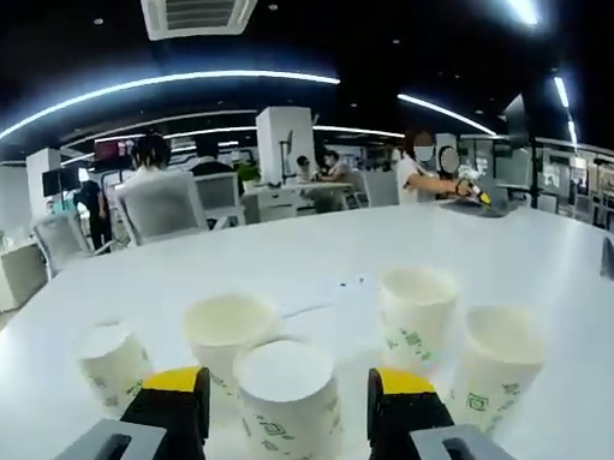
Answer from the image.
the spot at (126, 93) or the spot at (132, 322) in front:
The spot at (132, 322).
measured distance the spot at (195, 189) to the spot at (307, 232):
60 centimeters.
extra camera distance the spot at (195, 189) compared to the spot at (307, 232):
31 centimeters.
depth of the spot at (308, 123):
483 centimeters.
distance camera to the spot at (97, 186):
271 centimeters.
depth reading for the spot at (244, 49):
254 centimeters.
